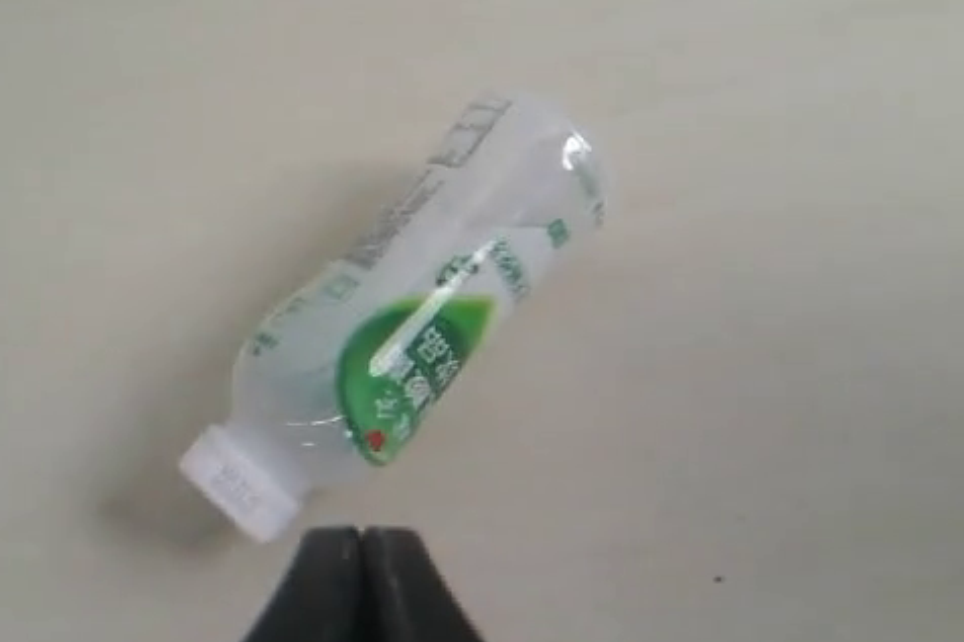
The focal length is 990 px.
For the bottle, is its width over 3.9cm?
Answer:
Yes
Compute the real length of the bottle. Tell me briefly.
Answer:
Approximately 17.1cm.
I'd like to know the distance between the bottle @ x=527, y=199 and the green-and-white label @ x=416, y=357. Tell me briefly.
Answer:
Approximately 6.5cm.
